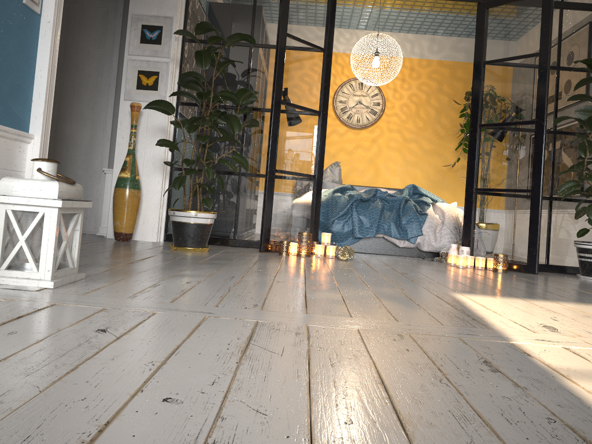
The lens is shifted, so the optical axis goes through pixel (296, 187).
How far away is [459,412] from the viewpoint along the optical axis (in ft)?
3.15

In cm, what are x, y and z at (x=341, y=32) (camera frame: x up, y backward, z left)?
(219, -723, -64)

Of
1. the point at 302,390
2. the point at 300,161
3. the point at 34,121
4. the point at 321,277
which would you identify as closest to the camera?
the point at 302,390

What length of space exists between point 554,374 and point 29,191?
1807mm

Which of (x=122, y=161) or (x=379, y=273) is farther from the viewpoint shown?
(x=122, y=161)

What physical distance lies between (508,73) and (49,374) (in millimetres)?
4207

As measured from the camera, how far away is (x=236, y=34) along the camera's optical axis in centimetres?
393

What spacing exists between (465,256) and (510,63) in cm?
166

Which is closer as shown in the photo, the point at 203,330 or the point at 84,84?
the point at 203,330

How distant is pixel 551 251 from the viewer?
442 centimetres

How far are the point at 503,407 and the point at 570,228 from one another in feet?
12.9

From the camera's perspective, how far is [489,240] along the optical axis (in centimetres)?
428

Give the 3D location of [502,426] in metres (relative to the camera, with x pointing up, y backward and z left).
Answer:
(-0.43, -0.91, -0.37)

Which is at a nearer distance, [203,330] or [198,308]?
[203,330]

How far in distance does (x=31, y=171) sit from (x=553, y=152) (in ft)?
13.3

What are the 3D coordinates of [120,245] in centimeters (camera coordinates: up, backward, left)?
(-43, -374, 128)

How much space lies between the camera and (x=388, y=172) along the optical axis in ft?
23.4

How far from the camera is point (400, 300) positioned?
2217mm

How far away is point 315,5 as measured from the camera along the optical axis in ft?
14.3

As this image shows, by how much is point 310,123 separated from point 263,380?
11.3ft

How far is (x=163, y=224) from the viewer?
4416 millimetres

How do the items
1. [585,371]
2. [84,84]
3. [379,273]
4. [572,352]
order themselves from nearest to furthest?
[585,371]
[572,352]
[379,273]
[84,84]

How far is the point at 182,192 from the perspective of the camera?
4478 millimetres
